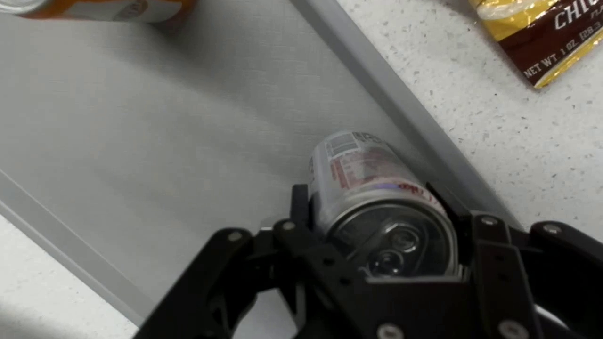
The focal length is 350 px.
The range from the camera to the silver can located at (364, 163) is 5.7 in.
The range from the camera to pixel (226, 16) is 8.1 in.
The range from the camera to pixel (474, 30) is 7.5 in.
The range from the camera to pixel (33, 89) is 9.5 in.
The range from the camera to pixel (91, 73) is 9.1 in.
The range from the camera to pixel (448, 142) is 8.4 in.
